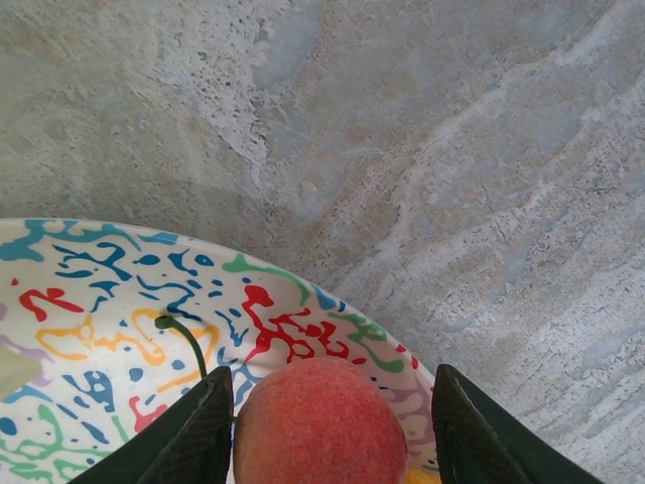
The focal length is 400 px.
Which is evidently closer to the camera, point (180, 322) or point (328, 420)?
point (328, 420)

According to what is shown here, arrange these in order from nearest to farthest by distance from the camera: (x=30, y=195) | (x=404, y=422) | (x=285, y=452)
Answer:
1. (x=285, y=452)
2. (x=30, y=195)
3. (x=404, y=422)

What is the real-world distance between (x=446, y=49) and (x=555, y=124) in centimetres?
3.7

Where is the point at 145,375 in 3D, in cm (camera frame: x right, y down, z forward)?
(-5.1, 3.8, 11.1)

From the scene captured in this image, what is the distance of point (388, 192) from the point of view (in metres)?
0.107

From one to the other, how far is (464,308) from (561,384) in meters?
0.049

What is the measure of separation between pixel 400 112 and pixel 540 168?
0.142 ft

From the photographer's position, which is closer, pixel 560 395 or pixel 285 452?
pixel 285 452

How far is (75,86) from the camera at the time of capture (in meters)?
0.093

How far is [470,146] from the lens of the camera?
0.346ft

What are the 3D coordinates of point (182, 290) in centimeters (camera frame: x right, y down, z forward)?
(-3.7, 1.2, 10.2)

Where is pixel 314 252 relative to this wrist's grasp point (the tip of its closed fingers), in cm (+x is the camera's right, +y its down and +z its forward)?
(-0.5, -3.2, 1.6)

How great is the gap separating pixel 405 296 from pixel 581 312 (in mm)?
58

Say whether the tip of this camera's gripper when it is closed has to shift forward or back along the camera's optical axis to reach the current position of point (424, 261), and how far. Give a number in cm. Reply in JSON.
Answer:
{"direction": "forward", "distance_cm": 1.9}

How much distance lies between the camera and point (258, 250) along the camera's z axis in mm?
109

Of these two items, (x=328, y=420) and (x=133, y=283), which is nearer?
(x=328, y=420)

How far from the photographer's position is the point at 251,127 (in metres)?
0.099

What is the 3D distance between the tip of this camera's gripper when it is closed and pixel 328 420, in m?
0.015

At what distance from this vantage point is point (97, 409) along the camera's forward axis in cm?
11.3

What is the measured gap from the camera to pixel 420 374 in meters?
0.108

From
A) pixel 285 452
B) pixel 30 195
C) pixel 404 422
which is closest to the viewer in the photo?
pixel 285 452

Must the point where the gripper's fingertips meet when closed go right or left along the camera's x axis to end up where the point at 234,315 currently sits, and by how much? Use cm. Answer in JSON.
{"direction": "left", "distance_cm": 2.7}

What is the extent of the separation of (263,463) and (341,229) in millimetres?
59

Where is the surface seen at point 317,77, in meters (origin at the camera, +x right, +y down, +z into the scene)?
(-0.002, -0.041, 0.097)

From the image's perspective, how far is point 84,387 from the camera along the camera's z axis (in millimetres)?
111

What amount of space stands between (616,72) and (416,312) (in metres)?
0.084

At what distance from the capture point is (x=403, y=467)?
0.280 ft
